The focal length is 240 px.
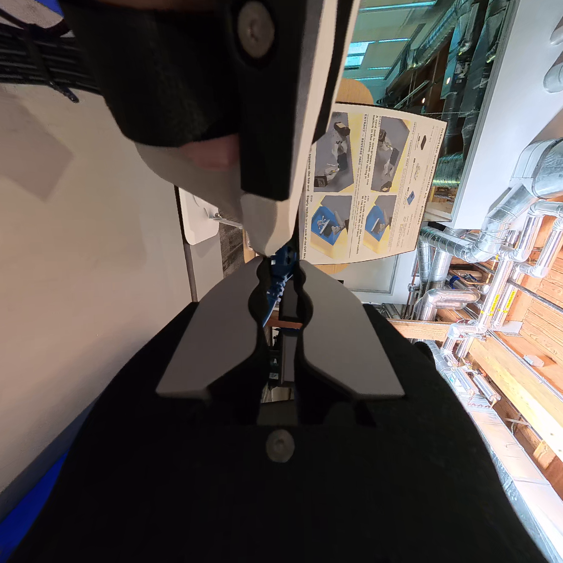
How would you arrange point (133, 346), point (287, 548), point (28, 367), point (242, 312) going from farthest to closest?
point (133, 346), point (28, 367), point (242, 312), point (287, 548)

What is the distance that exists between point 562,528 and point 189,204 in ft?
9.665

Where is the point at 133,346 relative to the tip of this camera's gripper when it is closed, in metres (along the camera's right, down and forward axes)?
(-0.222, 0.108, 0.212)

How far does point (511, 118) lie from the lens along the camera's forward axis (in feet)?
6.905

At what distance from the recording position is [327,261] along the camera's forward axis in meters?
0.505

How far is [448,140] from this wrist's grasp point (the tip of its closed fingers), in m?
4.785

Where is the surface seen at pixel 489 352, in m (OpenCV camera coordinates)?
(2.270, 0.774, 2.581)

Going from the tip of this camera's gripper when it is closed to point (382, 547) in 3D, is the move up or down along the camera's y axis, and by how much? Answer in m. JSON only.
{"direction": "down", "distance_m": 0.052}

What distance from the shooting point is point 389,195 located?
495mm

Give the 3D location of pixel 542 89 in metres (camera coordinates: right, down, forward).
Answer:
(2.215, -1.628, 2.004)

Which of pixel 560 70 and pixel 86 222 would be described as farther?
pixel 560 70

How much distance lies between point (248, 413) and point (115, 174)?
18.06 inches

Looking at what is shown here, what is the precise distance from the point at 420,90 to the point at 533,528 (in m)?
6.188

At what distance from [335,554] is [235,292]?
7.7 centimetres

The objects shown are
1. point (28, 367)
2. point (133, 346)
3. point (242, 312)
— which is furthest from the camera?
point (133, 346)

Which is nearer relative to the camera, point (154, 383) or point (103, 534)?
point (103, 534)

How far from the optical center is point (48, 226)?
230 millimetres

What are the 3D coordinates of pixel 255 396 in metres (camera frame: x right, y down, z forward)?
(-0.008, 0.037, 0.076)

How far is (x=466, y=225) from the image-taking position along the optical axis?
2492 mm

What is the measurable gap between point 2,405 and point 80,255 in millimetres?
151

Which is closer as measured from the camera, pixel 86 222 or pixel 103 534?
pixel 103 534

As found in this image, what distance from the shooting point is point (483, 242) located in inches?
93.63

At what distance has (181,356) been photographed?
0.233 ft

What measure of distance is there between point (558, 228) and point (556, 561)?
92.85 inches

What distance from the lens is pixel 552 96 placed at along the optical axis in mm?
2008

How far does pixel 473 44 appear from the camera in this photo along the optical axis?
2.917 m

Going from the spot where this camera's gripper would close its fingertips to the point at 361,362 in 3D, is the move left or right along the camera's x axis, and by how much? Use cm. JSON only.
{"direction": "right", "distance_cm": 2.4}
